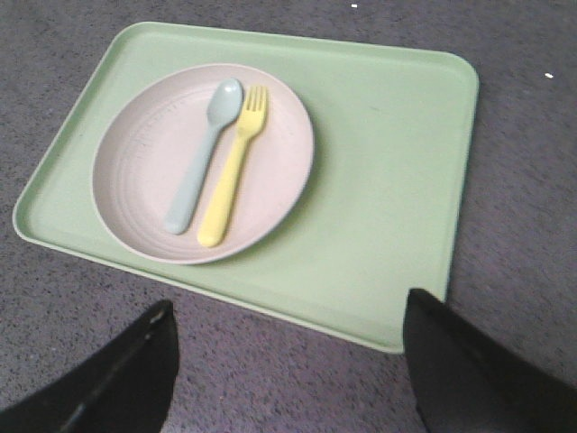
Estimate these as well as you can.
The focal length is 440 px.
Question: Distance of point (563, 244) from the lens (centimetres)?
Answer: Approximately 32.5cm.

Question: At what distance from the camera does point (285, 408) appear (centimetres)?
Answer: Approximately 30.8cm.

Question: Is point (145, 131) further away from the camera than point (149, 299)? True or false?
Answer: True.

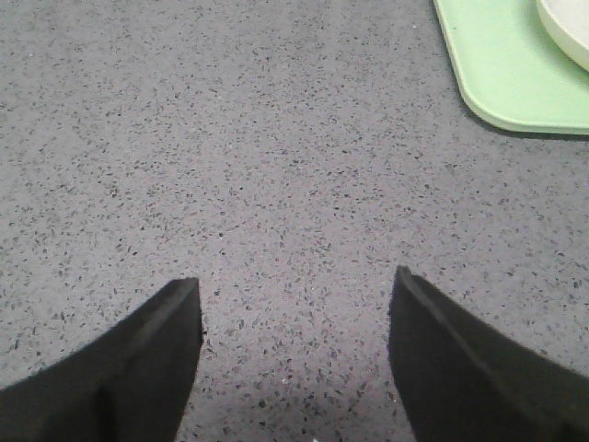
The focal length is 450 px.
Question: Distance of point (300, 373) from the lens (centimetres)?
Answer: Approximately 20.0cm.

Question: At what distance from the camera does point (478, 144) appear (centimetres)?
Answer: Approximately 29.0cm.

Question: Is point (253, 385) further away from the camera than point (282, 233)? True or false?
Answer: False.

